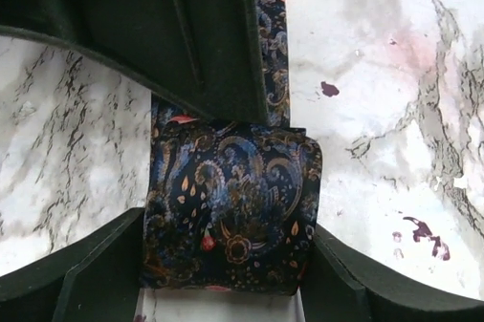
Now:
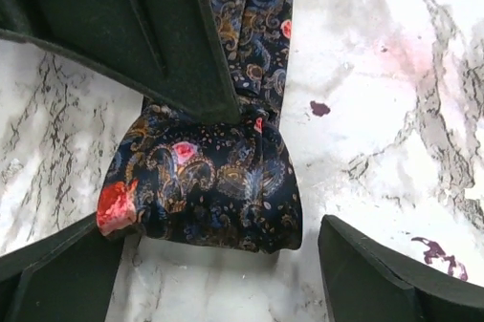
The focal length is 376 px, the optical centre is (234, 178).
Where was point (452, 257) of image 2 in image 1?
[438, 238]
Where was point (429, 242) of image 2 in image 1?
[418, 222]
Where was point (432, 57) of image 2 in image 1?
[436, 55]
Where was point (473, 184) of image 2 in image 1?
[461, 175]
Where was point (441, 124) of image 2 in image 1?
[438, 117]
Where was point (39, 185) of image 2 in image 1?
[51, 131]
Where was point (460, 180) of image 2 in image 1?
[451, 169]
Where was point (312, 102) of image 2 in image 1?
[323, 83]
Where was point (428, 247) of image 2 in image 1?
[417, 227]
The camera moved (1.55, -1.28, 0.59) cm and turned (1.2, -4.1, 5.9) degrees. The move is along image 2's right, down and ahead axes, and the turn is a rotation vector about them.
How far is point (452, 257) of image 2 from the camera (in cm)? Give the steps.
Same point in image 1: (438, 238)
Lens distortion: small
With the camera's turn undone = (438, 238) rotated by (-1.2, 4.1, -5.9) degrees = (481, 225)
Parallax in y = 225 - 257 = -32 px
Pixels from centre = 225 - 178 = 47 px
Depth = (focal length * move down - pixels from centre * move ahead) / parallax = (376 * (-1.28) - 47 * 0.59) / (-32) = (-481.28 - 27.73) / (-32) = -509.01 / (-32) = 15.9 cm
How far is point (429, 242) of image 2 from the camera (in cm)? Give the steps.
Same point in image 1: (418, 222)
Lens distortion: small
With the camera's turn undone = (418, 222) rotated by (-1.2, 4.1, -5.9) degrees = (457, 210)
Parallax in y = 210 - 242 = -32 px
Pixels from centre = 210 - 178 = 32 px
Depth = (focal length * move down - pixels from centre * move ahead) / parallax = (376 * (-1.28) - 32 * 0.59) / (-32) = (-481.28 - 18.88) / (-32) = -500.16 / (-32) = 15.6 cm
